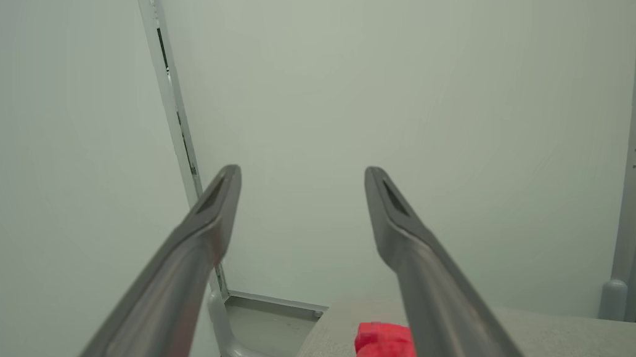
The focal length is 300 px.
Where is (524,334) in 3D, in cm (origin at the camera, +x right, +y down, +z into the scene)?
(24.6, 18.7, 38.2)

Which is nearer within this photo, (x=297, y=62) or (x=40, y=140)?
(x=40, y=140)

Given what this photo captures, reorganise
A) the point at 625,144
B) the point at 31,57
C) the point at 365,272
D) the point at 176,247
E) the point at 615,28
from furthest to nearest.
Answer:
the point at 365,272
the point at 625,144
the point at 615,28
the point at 31,57
the point at 176,247

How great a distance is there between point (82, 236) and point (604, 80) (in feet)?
2.90

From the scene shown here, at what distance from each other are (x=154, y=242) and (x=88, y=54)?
0.35 meters

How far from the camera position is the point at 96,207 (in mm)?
455

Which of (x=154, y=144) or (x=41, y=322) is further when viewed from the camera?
(x=154, y=144)

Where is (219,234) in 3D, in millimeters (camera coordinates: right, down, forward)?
(-27, 15, 82)

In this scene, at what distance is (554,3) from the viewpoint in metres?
0.50

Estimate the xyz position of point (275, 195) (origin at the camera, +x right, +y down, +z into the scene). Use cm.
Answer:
(-11.4, 4.4, 80.0)

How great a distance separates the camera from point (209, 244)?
0.08 meters

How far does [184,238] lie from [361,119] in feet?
2.04

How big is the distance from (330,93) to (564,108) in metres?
0.43

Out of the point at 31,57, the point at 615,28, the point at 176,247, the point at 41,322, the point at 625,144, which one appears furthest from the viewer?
the point at 625,144

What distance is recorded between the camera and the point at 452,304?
0.06m

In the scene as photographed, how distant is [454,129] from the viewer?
612 mm

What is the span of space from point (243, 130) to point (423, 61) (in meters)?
0.45

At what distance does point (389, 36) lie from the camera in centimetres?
59.6

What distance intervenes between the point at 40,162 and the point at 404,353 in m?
0.50

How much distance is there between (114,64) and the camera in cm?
46.8

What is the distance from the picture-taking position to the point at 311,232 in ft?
2.62

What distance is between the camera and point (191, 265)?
0.07 metres

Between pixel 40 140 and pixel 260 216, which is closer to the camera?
pixel 40 140
